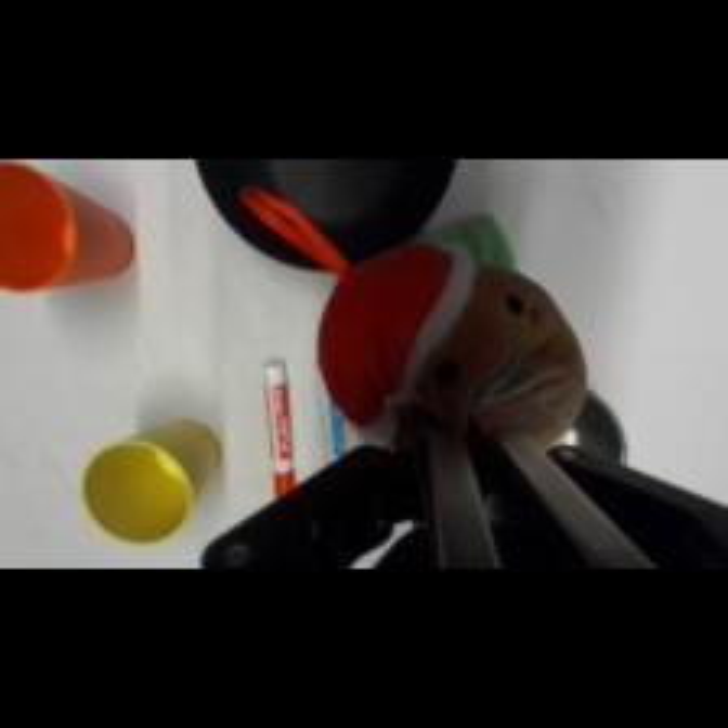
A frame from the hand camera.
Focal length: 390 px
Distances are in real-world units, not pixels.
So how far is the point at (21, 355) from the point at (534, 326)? 41 centimeters
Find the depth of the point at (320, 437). 35 centimeters
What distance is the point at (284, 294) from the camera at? 33 centimeters
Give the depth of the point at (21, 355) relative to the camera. 34 centimeters
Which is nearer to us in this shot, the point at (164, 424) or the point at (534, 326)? the point at (534, 326)
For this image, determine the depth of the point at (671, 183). 31 centimeters
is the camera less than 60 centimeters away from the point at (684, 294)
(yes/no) yes
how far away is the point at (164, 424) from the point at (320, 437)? 13 centimeters
